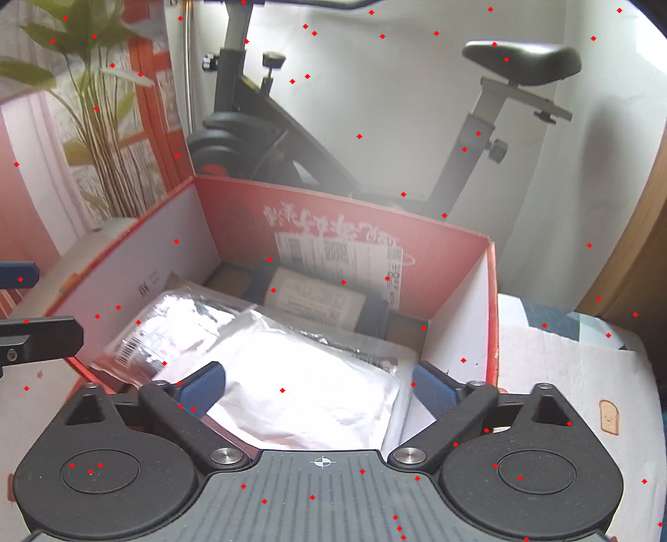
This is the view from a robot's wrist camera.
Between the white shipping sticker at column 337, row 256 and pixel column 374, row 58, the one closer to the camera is the white shipping sticker at column 337, row 256.
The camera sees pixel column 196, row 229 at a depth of 0.325 m.
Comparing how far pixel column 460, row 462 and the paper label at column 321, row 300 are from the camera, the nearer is pixel column 460, row 462.
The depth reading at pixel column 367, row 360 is 0.260 m.
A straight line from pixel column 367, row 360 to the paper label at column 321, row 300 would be 0.069 m long.
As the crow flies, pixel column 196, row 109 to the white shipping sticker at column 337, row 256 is 1.008 m.
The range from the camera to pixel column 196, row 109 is 0.929 m.
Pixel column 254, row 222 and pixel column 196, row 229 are 0.072 m apart.
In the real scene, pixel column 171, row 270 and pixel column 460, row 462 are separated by 0.312 m, point to point.
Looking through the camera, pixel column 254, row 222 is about 0.310 m away.
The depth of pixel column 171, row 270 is 0.299 m.
